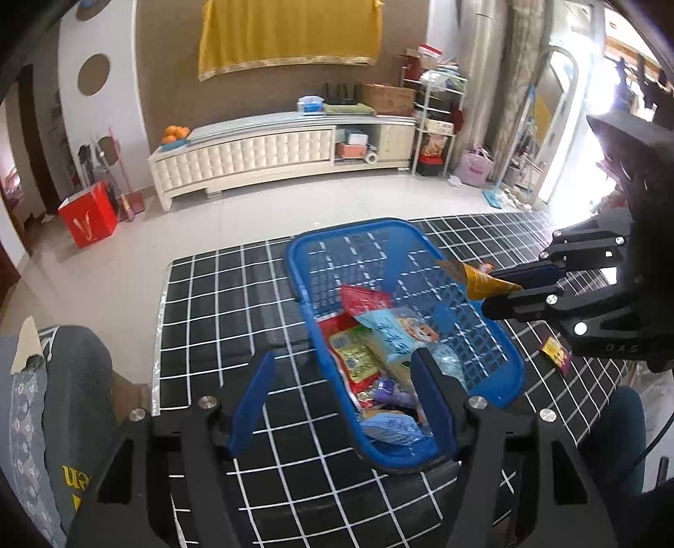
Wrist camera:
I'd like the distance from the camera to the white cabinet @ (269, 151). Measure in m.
Somewhere near 1.275 metres.

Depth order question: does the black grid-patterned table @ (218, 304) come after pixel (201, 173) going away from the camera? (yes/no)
no

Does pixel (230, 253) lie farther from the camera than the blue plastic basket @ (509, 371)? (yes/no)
yes

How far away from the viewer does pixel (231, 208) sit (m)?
Depth: 1.265 metres.

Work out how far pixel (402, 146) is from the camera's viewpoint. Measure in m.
Looks like 1.514 metres.

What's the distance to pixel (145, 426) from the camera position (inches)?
It's 2.1 inches away.

